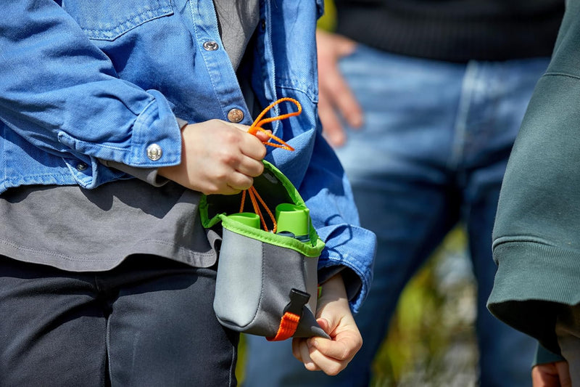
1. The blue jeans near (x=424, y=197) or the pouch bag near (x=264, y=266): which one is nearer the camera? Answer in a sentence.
From the camera's viewpoint, the closer of the blue jeans near (x=424, y=197) and the pouch bag near (x=264, y=266) is the pouch bag.
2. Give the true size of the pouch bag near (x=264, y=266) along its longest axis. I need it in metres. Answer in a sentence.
At its longest, the pouch bag near (x=264, y=266) measures roughly 0.18 meters.
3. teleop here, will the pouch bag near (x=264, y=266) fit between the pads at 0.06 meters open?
nope
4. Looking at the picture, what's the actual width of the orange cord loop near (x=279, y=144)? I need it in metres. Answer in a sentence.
The orange cord loop near (x=279, y=144) measures 0.05 meters across.
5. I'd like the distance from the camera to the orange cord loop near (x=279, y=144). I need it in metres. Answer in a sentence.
The orange cord loop near (x=279, y=144) sits 1.32 meters from the camera.
